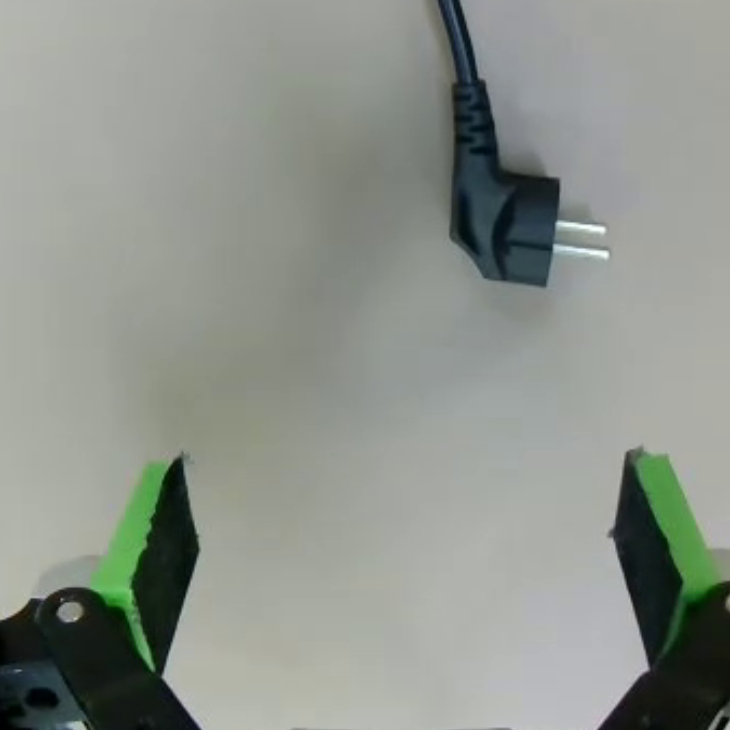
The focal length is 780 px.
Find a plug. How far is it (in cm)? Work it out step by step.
Position in the image: (506, 223)
Opposite edges: (452, 238), (528, 174)
Apparent size = sqrt((528 - 452)**2 + (238 - 174)**2) = 99 px
True size ~ 3.1 cm
Depth = focal length * true size / apparent size = 780 * 3.1 / 99 = 24.4 cm
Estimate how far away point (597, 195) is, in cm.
26.7
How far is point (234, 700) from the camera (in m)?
0.30
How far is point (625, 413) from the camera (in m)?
0.28
